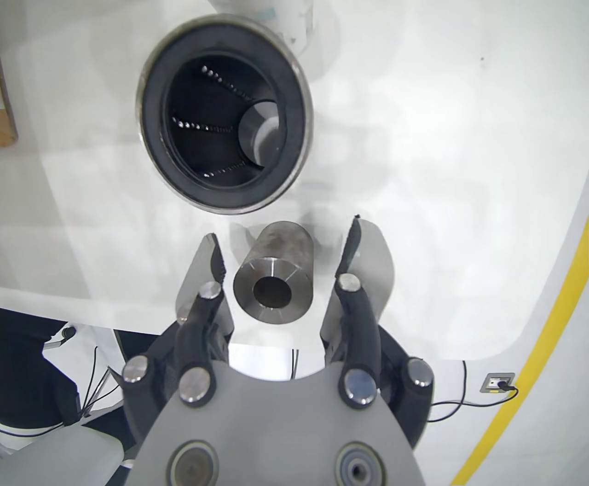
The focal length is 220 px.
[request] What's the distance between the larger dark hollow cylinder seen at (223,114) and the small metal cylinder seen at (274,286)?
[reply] around 8.4 cm
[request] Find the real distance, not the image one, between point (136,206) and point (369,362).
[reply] around 16.7 cm
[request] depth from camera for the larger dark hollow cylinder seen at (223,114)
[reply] around 10.2 cm
